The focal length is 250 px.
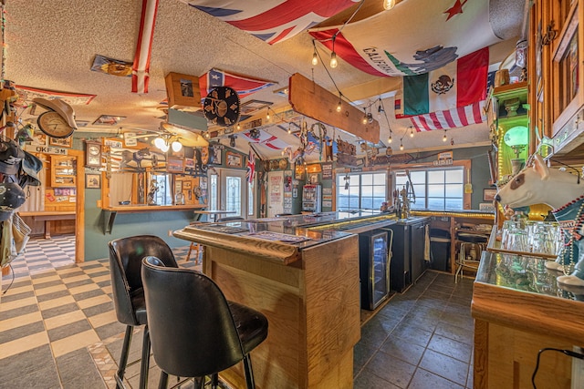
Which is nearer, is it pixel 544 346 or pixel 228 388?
pixel 544 346

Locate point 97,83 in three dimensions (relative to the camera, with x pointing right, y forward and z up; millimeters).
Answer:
(-2321, 2924, 1326)

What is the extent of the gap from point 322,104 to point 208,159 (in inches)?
180

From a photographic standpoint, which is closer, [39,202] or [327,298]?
[327,298]

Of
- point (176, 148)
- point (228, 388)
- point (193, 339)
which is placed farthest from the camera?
point (176, 148)

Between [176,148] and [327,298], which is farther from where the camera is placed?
[176,148]

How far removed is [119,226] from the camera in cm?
499

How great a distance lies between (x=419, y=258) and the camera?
3.85 m

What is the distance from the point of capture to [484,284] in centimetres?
80

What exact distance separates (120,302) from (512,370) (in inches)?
73.4

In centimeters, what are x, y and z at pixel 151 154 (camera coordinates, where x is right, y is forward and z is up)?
(-316, 550, 90)

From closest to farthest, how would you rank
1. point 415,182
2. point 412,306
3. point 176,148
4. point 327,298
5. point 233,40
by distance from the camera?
point 327,298 < point 233,40 < point 412,306 < point 176,148 < point 415,182

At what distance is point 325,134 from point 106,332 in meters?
3.93

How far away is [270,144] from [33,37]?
529 centimetres

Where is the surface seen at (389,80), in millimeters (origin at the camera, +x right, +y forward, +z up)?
(1303, 3291, 1530)

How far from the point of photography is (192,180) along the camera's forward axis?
623 cm

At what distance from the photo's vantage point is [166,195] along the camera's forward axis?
5.83m

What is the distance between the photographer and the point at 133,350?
6.88 ft

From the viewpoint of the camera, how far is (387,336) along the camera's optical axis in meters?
2.30

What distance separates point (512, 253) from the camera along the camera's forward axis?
131 cm

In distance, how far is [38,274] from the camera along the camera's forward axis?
13.0 feet

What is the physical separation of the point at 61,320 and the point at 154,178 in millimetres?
3615

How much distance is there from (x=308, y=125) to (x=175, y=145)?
2980mm
